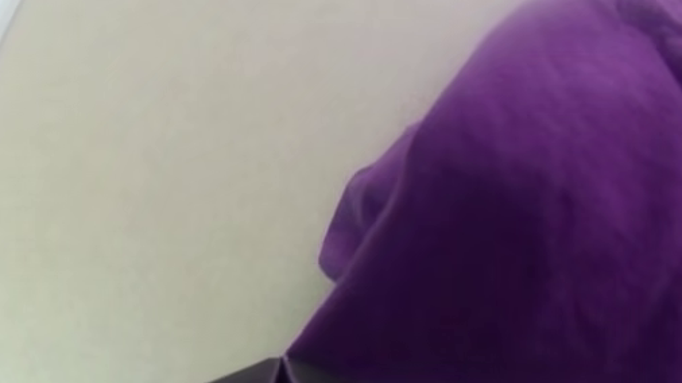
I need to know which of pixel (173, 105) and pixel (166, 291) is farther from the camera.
pixel (173, 105)
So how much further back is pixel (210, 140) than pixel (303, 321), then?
2.3 centimeters
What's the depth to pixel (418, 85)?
16.2 centimeters
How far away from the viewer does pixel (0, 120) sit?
17.8 centimeters
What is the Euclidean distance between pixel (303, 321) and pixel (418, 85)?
9.0 centimeters
